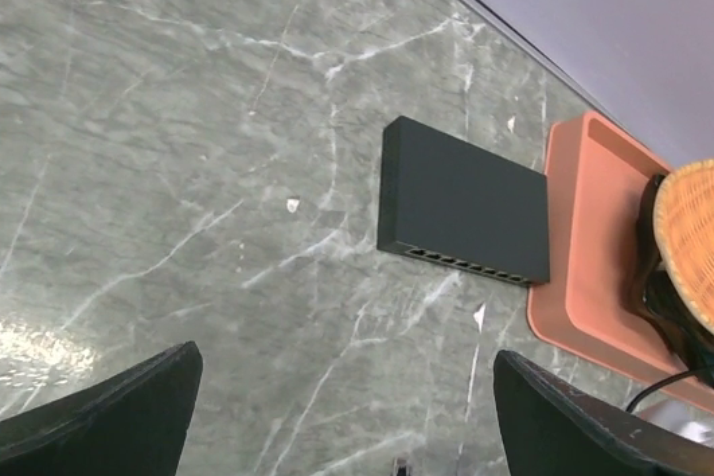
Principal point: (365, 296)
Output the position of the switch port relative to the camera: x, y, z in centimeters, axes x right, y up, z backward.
(7.4, 2.6, -41.2)

